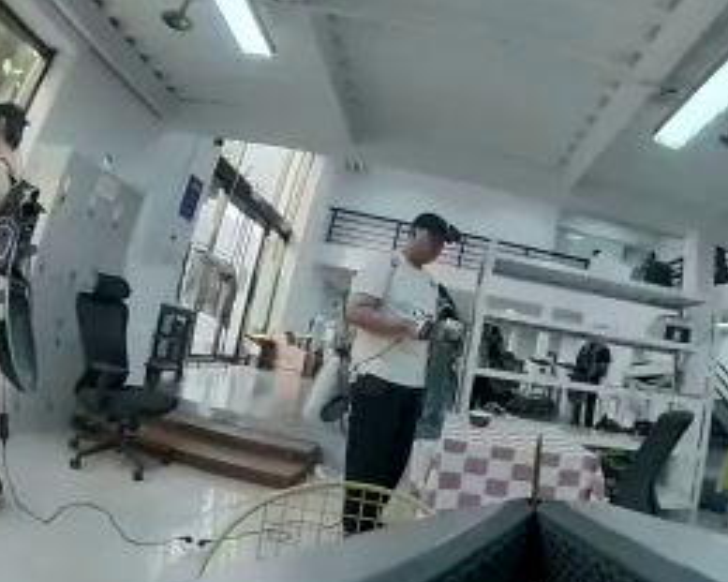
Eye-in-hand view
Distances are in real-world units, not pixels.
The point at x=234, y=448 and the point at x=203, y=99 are 3.12 m apart.
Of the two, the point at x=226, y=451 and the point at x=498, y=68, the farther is the point at x=226, y=451.
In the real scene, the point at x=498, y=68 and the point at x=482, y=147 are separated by 1.14 m, point to point.
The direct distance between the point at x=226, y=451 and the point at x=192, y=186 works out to 2.88 m.
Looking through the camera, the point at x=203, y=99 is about 4.08 m away.
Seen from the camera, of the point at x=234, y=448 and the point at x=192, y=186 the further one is the point at x=192, y=186.
